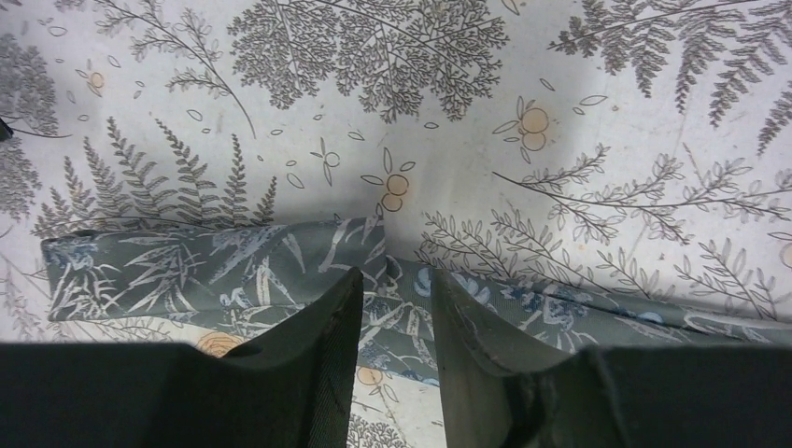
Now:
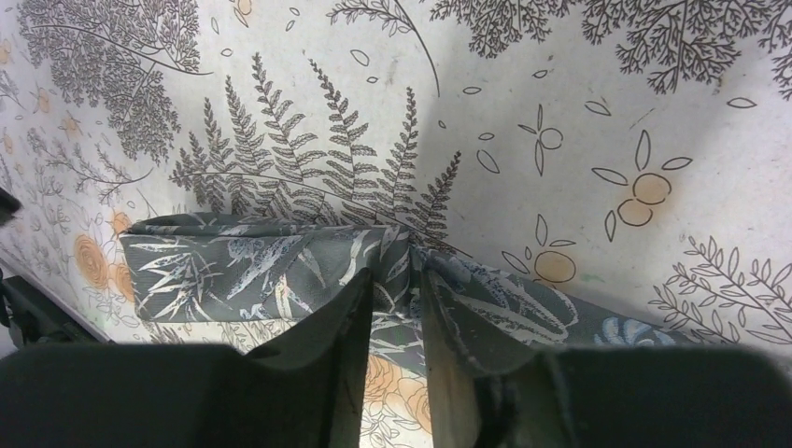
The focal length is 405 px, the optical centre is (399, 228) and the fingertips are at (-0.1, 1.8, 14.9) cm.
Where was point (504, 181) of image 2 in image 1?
[308, 193]
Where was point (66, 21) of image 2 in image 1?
out of view
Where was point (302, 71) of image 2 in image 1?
[150, 128]
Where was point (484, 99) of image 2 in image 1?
[285, 137]
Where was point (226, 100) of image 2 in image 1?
[85, 157]
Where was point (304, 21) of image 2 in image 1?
[149, 91]
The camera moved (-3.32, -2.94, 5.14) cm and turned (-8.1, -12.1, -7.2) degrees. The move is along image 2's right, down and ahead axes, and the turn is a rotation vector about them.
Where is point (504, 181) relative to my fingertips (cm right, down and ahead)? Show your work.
Match in image 1: (308, 193)
Lens distortion: small
Without the rotation = (308, 193) rotated by (8.1, 12.1, 7.2) degrees = (403, 130)
Parallax in x = 403 - 504 = -101 px
Pixels from centre = 403 - 399 = 4 px
Depth = (focal length * move right - pixels from centre * move ahead) / parallax = (405 * (-3.32) - 4 * 5.14) / (-101) = (-1344.6 - 20.56) / (-101) = -1365.16 / (-101) = 13.5 cm
Right of the camera = (x - centre x) * depth / focal length = (504 - 399) * 13.5 / 405 = 3.5 cm
Down from the camera = (y - centre y) * depth / focal length = (181 - 228) * 13.5 / 405 = -1.6 cm
From the fingertips = (right, down, depth) - fingertips = (3.5, -1.6, 13.5) - (-0.1, 1.8, 14.9) = (3.6, -3.4, -1.4) cm
Is that point where the fingertips would close? no
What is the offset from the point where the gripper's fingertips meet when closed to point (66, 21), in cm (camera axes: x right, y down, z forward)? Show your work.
Match in image 1: out of view, so can't triangulate
Estimated depth ~ 21.7 cm
Right of the camera ~ -18.1 cm
Down from the camera ~ -11.2 cm
From the fingertips = (right, down, depth) - fingertips = (-18.1, -11.2, 21.7) - (-0.1, 1.8, 14.9) = (-18.0, -13.0, 6.8) cm
Is that point where the fingertips would close? no
